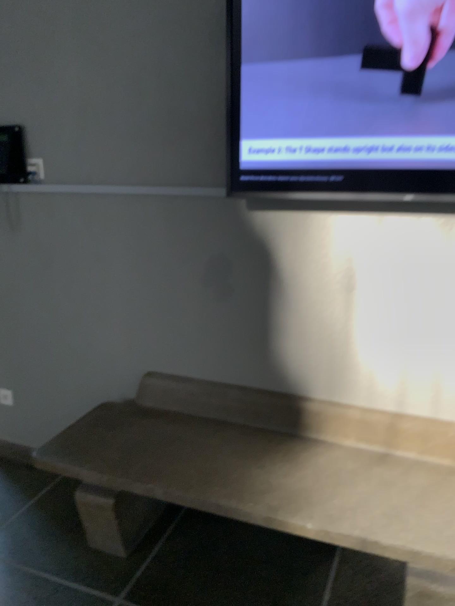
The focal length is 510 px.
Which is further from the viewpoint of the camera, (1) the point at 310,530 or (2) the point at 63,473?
(2) the point at 63,473

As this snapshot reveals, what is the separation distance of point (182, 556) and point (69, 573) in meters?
0.44

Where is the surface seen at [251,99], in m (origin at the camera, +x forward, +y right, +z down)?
(1.77, 0.08, -0.70)

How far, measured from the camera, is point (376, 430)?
6.36 ft

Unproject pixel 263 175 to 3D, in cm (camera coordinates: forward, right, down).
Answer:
(182, 12, -45)

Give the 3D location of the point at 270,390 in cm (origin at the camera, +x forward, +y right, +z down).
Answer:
(210, 17, 37)

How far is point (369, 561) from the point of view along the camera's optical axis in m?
1.99

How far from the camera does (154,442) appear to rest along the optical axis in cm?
200

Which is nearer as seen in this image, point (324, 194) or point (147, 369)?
point (324, 194)

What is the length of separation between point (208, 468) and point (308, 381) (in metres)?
0.52

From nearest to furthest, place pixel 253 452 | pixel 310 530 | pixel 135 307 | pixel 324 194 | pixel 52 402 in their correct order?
pixel 310 530 → pixel 324 194 → pixel 253 452 → pixel 135 307 → pixel 52 402

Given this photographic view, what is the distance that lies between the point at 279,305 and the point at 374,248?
0.42m

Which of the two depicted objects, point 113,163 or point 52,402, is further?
point 52,402

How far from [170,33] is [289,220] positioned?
0.82 meters

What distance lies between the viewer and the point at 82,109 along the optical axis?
211 centimetres

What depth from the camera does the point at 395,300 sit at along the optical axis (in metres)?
1.83

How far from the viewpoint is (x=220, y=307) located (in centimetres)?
211

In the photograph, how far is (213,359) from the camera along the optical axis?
2.18m

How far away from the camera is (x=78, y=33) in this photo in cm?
203

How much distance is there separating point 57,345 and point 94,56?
1.31 meters

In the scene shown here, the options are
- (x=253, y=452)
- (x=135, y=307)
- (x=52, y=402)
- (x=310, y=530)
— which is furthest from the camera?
(x=52, y=402)

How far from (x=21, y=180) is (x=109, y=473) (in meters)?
1.35

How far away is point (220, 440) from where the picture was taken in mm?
2020
